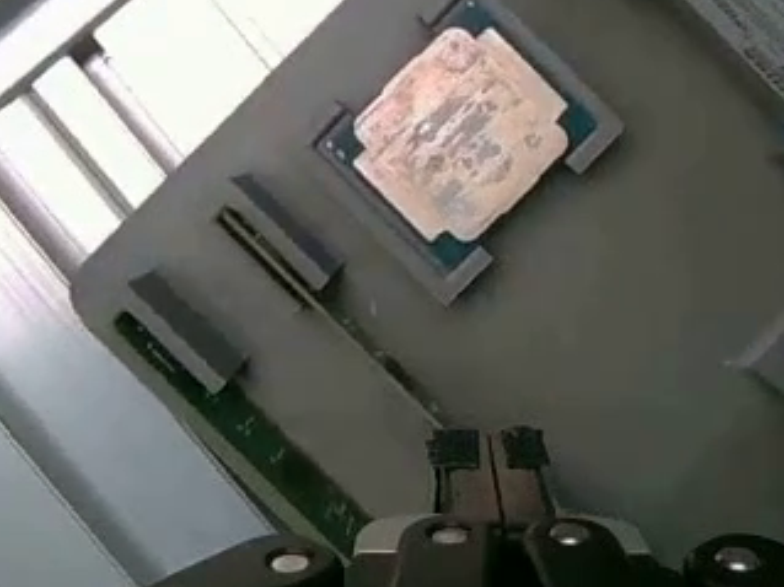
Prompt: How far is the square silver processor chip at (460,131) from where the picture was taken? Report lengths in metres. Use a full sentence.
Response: The distance from the camera to the square silver processor chip at (460,131) comes out to 0.241 m.

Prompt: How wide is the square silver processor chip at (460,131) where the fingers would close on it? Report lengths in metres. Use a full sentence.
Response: The span of the square silver processor chip at (460,131) from edge to edge is 0.049 m.

